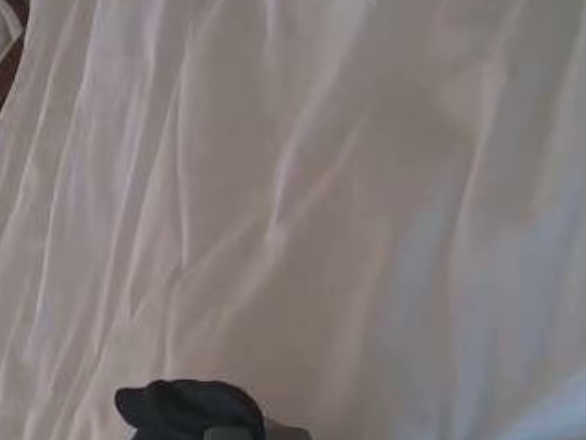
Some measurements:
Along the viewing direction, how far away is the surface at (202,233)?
43.9 cm
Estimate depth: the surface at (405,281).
30.2 cm
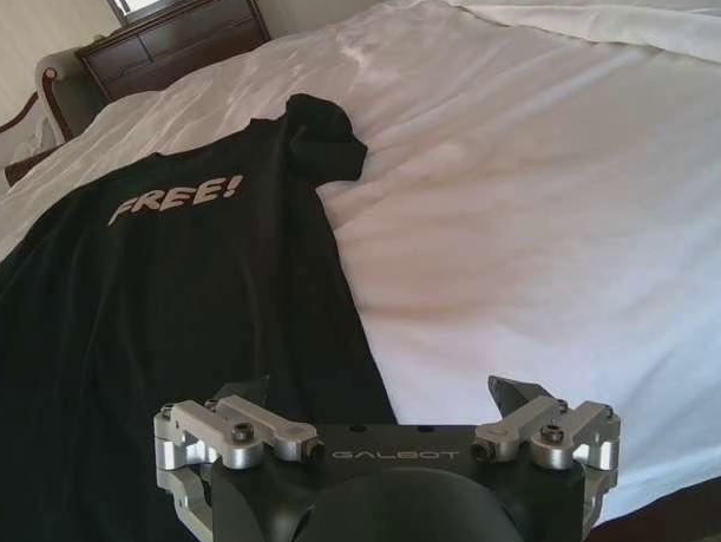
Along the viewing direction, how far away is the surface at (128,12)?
304.7 cm
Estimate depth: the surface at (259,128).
69.0 cm
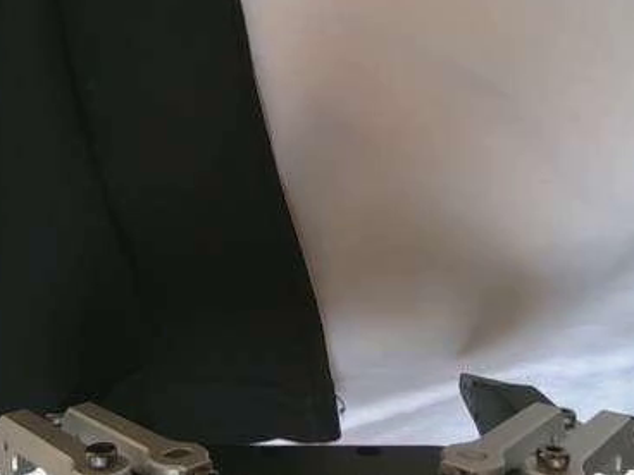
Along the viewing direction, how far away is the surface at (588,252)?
20.2 cm
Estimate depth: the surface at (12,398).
20.6 cm
